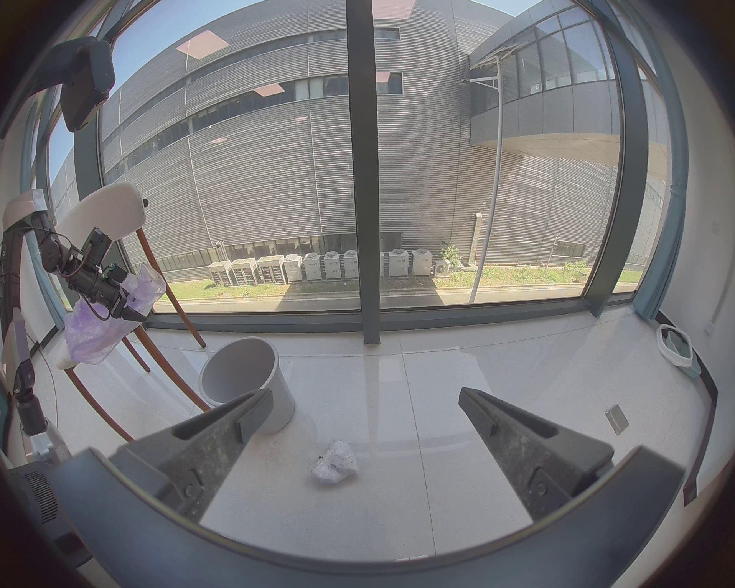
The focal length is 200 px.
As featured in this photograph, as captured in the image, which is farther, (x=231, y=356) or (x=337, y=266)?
(x=337, y=266)

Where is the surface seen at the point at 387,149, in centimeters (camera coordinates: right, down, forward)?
(6.6, -48.0, 57.2)

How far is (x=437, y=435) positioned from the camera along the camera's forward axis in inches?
18.83

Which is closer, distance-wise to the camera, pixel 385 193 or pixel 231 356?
pixel 231 356

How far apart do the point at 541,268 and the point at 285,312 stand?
1.30m

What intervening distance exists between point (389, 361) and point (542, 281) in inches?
35.74

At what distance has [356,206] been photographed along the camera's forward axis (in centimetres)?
51.4

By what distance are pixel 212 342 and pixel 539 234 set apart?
1617mm

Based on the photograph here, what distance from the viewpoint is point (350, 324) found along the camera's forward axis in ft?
2.78

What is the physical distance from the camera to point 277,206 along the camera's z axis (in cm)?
67.7

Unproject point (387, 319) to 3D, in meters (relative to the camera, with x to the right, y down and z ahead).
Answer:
(0.087, 0.109, 0.856)

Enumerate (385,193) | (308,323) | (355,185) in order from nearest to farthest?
1. (355,185)
2. (385,193)
3. (308,323)

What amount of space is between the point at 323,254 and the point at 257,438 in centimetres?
69.3

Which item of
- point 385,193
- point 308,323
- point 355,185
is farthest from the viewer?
point 308,323

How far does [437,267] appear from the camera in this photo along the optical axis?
0.81m

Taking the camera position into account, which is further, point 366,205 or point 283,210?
point 283,210

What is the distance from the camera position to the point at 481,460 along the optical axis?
397mm

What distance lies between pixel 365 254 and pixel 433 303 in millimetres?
477

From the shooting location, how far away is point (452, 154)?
1.888 feet

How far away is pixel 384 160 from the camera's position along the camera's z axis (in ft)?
1.95

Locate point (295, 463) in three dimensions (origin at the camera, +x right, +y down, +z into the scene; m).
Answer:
(-0.198, 0.462, 0.426)

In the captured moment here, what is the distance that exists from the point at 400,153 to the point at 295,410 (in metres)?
0.91

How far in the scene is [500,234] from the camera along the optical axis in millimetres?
729
